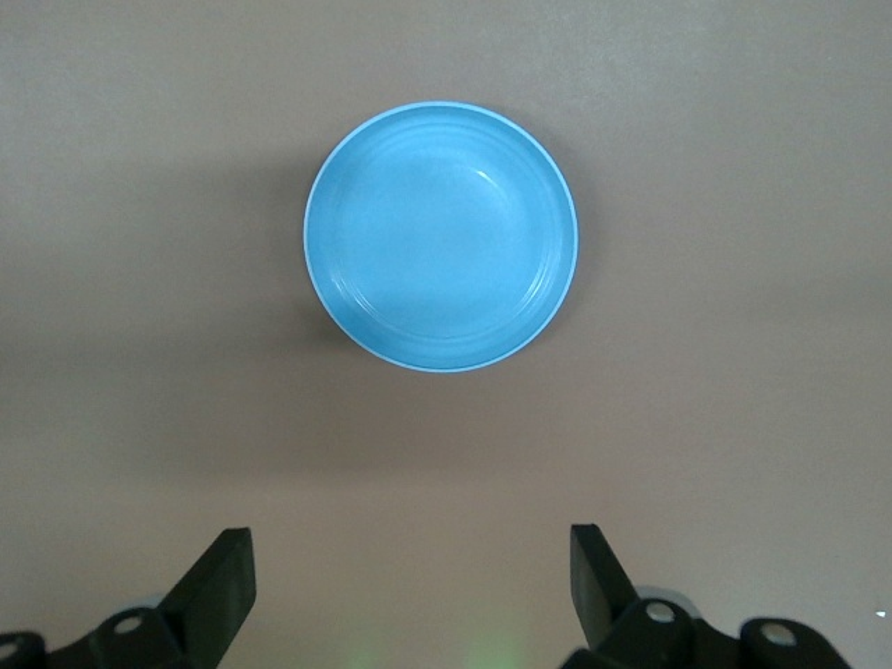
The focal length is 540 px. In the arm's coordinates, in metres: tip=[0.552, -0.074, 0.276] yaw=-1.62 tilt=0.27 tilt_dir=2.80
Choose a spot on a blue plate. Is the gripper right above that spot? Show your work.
Blue plate: pixel (441, 240)
Spot straight below the gripper: (458, 283)
Gap right in the picture ≈ -0.013 m
Gap up in the picture ≈ 0.033 m
Picture right, in the arm's axes = (cos(yaw), sin(yaw)) = (cos(-1.62), sin(-1.62)) = (-0.049, -0.999)
Picture up, in the arm's axes = (-sin(yaw), cos(yaw)) = (0.999, -0.049)
Move = gap right * picture right + gap up * picture up = -0.013 * (-0.049, -0.999) + 0.033 * (0.999, -0.049) = (0.034, 0.011) m
Goal = tip + move = (0.552, -0.074) + (0.034, 0.011) = (0.586, -0.063) m
Distance to move = sqrt(0.034^2 + 0.011^2) = 0.036 m
Lined up (within 0.02 m)? 0.036 >= 0.02, so no
